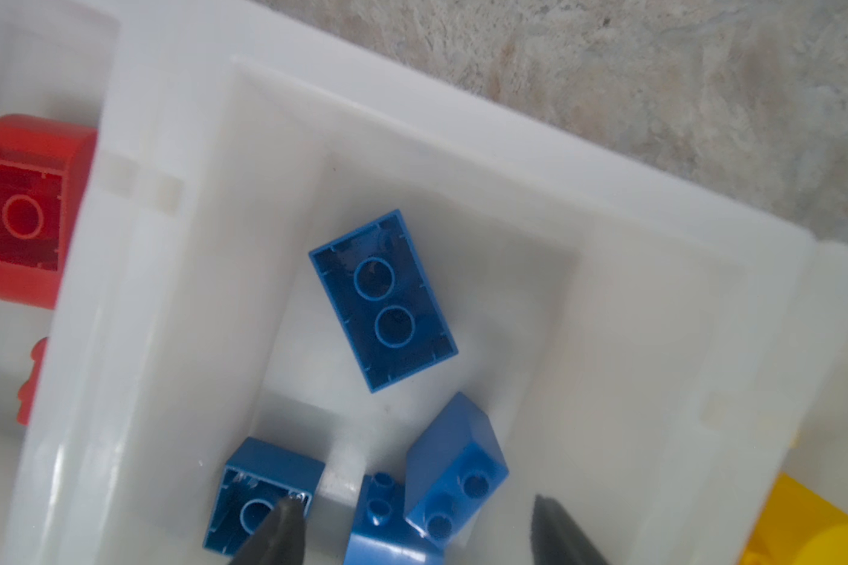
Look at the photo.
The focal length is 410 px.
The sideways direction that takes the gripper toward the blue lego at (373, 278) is left.
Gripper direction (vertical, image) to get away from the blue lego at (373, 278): down.
